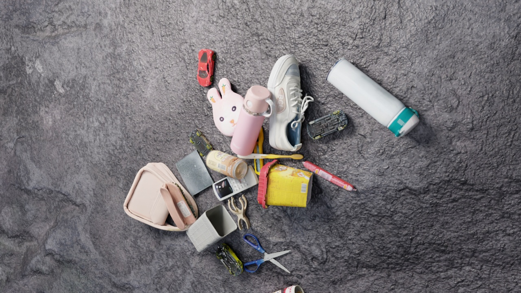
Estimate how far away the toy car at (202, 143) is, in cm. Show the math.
Edges: (192, 132), (207, 153)
Actual span across the view ≈ 8.0 cm
Span in pixels = √((207 − 192)² + (153 − 132)²) = 26 px
Focal length ≈ 370 px
Depth = focal length × actual span ÷ span in pixels = 370 × 8.0 ÷ 26 = 113.8 cm
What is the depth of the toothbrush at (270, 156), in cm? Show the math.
Edges: (236, 156), (303, 156)
Actual span across the view ≈ 18.1 cm
Span in pixels = 303 − 236 = 67 px
Depth = focal length × actual span ÷ span in pixels = 370 × 18.1 ÷ 67 = 100.0 cm
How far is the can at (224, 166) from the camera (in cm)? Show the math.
Edges: (205, 157), (246, 172)
Actual span across the view ≈ 12.4 cm
Span in pixels = √((246 − 205)² + (172 − 157)²) = 44 px
Depth = focal length × actual span ÷ span in pixels = 370 × 12.4 ÷ 44 = 104.3 cm
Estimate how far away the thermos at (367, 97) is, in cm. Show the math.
Edges: (333, 64), (413, 129)
Actual span across the view ≈ 23.3 cm
Span in pixels = √((413 − 333)² + (129 − 64)²) = 103 px
Depth = focal length × actual span ÷ span in pixels = 370 × 23.3 ÷ 103 = 83.7 cm
